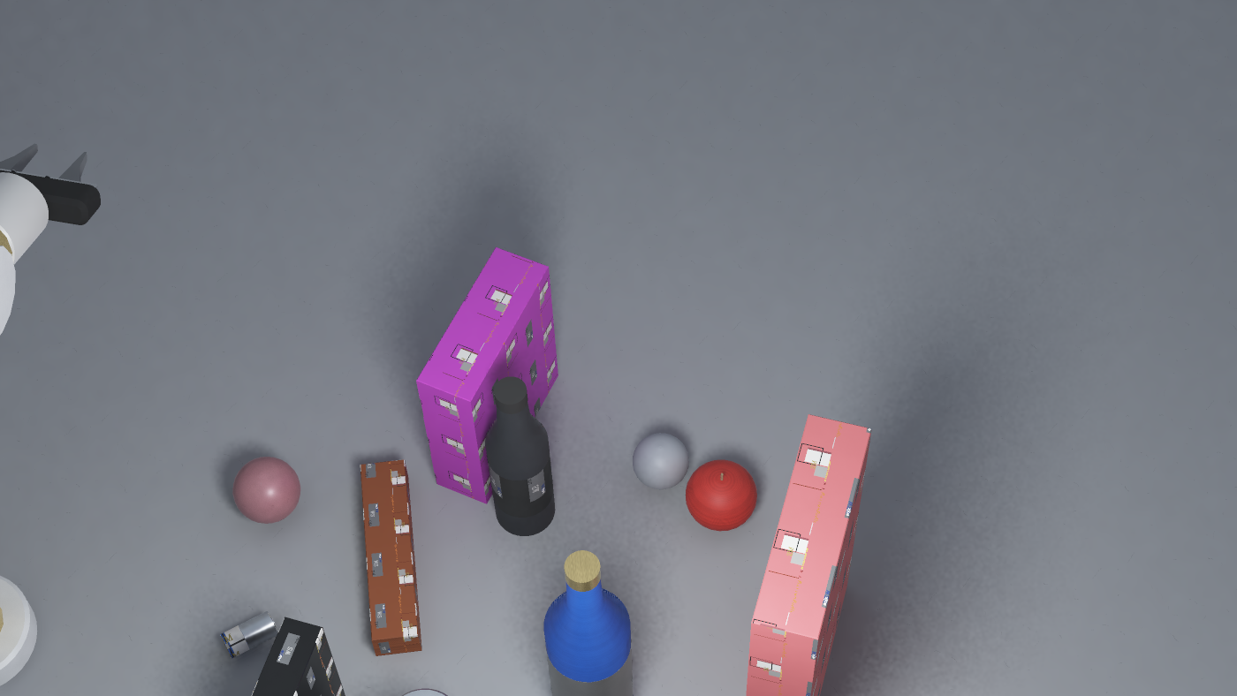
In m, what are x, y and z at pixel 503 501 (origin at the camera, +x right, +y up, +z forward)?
(-0.112, -0.149, 2.054)

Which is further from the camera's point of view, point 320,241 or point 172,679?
point 320,241

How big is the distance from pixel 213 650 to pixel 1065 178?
1.045m

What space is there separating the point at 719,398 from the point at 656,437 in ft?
0.375

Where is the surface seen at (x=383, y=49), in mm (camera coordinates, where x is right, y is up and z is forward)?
(-273, 347, 2449)

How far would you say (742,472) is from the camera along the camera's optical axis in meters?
2.073

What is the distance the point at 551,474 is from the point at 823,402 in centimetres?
30.8

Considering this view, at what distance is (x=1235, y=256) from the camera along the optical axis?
2.267 m

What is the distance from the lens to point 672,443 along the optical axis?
209.7 cm

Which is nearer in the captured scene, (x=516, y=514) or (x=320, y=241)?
(x=516, y=514)

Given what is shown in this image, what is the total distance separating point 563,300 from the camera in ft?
7.400

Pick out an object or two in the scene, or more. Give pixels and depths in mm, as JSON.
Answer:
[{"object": "box", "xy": [808, 562], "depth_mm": 1741}, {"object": "bottle", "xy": [588, 635], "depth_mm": 1808}]

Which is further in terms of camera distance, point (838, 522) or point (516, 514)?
point (516, 514)

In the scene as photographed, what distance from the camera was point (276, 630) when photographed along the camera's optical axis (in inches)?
80.15

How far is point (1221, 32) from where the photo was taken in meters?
2.435

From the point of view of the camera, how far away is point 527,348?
6.781ft

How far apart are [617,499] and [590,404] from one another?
0.379 feet

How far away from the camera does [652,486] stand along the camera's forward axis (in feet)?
6.900
